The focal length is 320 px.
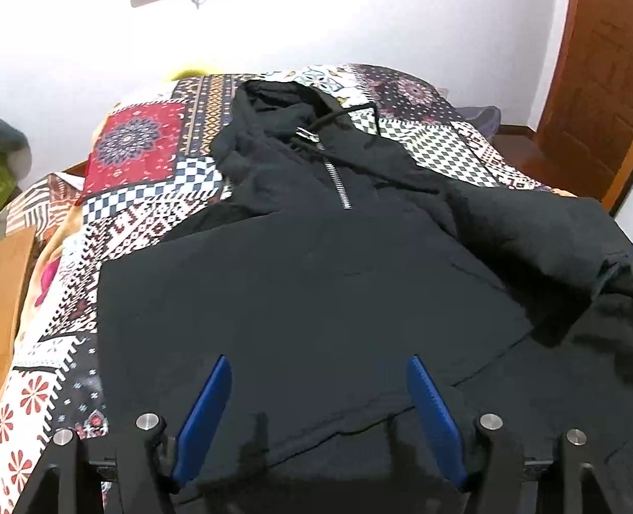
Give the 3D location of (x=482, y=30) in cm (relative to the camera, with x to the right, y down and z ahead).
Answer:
(87.9, -124.6, 119.3)

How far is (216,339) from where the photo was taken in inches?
8.60

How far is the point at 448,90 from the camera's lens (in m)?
1.47

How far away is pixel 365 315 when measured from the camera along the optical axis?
244mm

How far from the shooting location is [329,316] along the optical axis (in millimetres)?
241

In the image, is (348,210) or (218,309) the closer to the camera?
(218,309)

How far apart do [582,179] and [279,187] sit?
81.16 inches

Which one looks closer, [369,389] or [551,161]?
[369,389]

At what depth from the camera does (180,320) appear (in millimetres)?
227

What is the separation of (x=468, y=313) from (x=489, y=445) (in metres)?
0.20

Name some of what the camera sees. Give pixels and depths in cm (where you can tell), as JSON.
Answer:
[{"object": "patterned quilt", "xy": [140, 213], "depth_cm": 36.5}, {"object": "brown door", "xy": [611, 75]}, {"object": "black hooded sweatshirt", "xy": [319, 274], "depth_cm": 26.5}]

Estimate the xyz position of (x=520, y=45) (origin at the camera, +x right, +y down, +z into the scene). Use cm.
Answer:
(120.8, -130.5, 127.4)

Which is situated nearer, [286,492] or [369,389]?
[286,492]

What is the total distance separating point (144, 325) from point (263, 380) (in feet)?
0.36

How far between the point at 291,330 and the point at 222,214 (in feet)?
0.45

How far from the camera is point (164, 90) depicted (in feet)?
1.68

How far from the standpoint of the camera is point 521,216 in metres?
0.24

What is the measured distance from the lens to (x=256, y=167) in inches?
13.01
